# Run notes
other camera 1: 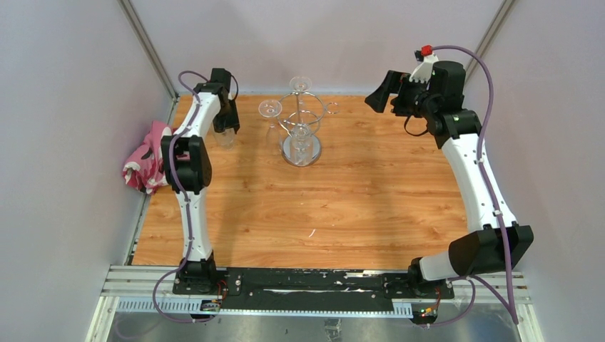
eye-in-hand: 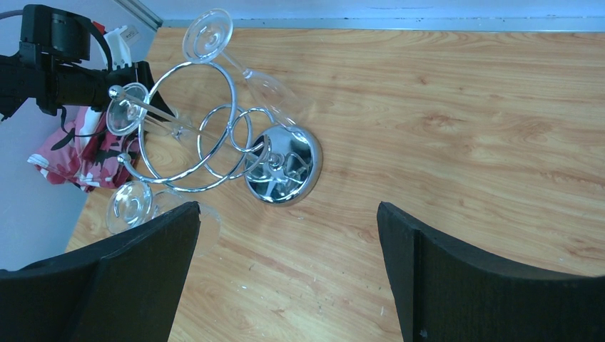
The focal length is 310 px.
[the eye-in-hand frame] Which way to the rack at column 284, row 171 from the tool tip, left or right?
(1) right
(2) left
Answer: 2
